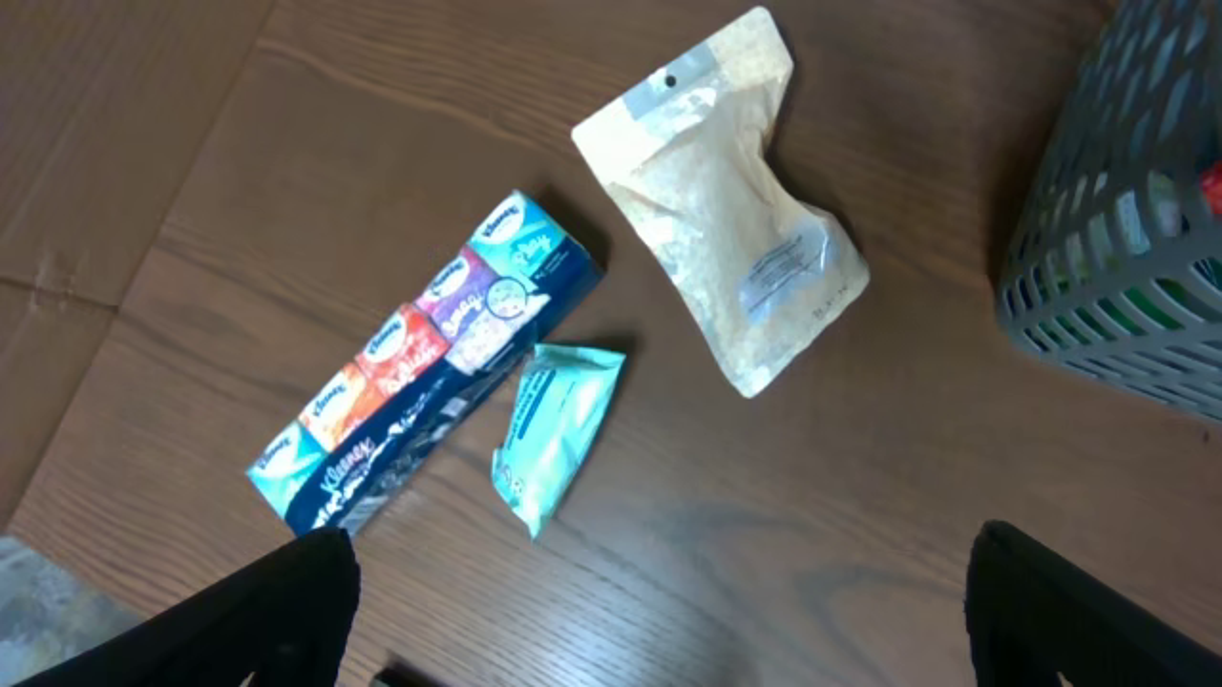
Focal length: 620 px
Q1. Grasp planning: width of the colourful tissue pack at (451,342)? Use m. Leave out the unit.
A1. 0.080

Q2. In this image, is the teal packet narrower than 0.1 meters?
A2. yes

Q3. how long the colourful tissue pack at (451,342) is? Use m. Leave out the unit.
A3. 0.263

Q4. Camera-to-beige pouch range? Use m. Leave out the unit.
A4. 0.391

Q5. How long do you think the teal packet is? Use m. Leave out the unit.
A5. 0.117

